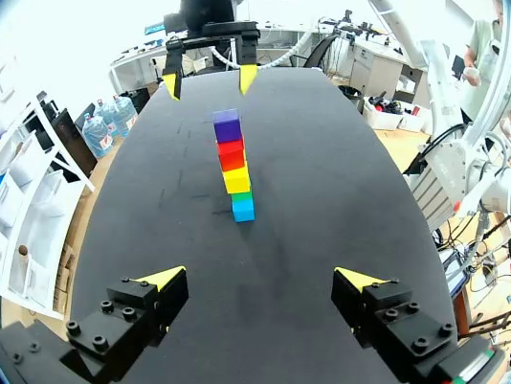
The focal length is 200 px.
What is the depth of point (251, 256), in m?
0.278
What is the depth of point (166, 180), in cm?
36.9
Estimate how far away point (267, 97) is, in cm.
54.9
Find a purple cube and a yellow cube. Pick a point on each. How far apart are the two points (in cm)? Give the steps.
Purple cube: pixel (227, 124), depth ≈ 21.6 cm
Yellow cube: pixel (235, 178), depth ≈ 24.6 cm
Offset in the image plane ≈ 5.9 cm
Depth offset = 24.6 − 21.6 = 3.0 cm
Total distance = √(offset in the image plane² + depth offset²) = √(5.9² + 3.0²) = 6.6 cm
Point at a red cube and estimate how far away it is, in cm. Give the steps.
Location: (232, 149)
Edges: (229, 142), (233, 169)
Apparent span = √((233 − 229)² + (169 − 142)²) = 27 px
Actual span ≈ 3.2 cm
Depth = focal length × actual span ÷ apparent span = 200 × 3.2 ÷ 27 = 23.7 cm
